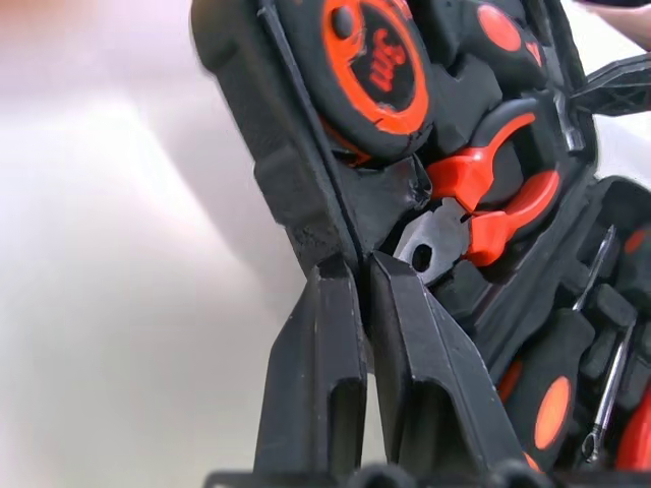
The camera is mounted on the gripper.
what depth is the surface at (x=402, y=26) at

roughly 4.6 inches

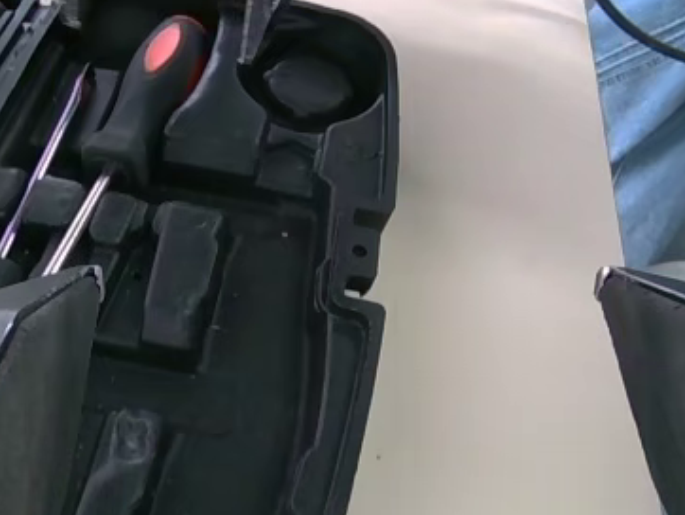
what depth is the surface at (x=35, y=110) at

roughly 10.4 inches

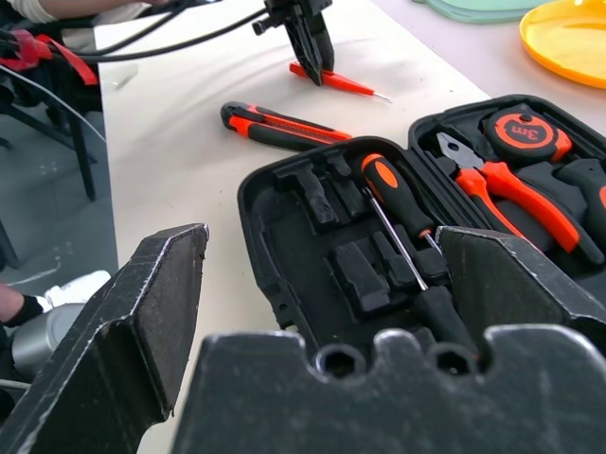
what depth is the surface at (x=330, y=206) at

roughly 10.9 inches

